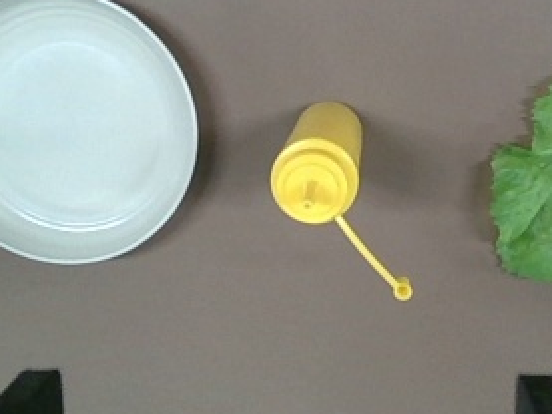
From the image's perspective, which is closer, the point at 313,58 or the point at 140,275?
the point at 313,58

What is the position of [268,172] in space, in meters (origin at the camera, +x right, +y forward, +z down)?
(-0.005, 0.567, -0.026)

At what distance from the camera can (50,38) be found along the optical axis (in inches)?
21.69

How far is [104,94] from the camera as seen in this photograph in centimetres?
56.1

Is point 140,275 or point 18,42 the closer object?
point 18,42

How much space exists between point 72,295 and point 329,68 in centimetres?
26.4

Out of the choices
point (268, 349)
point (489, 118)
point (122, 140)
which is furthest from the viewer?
point (268, 349)

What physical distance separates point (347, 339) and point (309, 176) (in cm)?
22.7

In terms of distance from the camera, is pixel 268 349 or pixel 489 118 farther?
pixel 268 349

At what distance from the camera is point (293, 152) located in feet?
1.381

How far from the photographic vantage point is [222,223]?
0.584 m

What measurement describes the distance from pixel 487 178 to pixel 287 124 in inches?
5.86

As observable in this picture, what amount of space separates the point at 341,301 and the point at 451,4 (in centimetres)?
23.4

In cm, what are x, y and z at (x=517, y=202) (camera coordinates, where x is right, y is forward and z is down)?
(16.6, 52.3, -0.3)

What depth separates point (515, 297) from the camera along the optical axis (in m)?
0.572

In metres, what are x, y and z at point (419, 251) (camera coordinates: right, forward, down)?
(0.106, 0.571, 0.032)

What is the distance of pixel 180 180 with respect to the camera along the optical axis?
557 millimetres

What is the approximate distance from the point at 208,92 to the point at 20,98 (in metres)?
0.135

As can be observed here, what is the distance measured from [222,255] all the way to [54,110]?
0.530 feet

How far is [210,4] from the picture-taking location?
535 mm

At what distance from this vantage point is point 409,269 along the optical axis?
576mm

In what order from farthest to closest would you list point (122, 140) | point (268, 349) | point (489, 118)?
1. point (268, 349)
2. point (122, 140)
3. point (489, 118)

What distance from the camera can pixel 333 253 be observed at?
58.0 centimetres
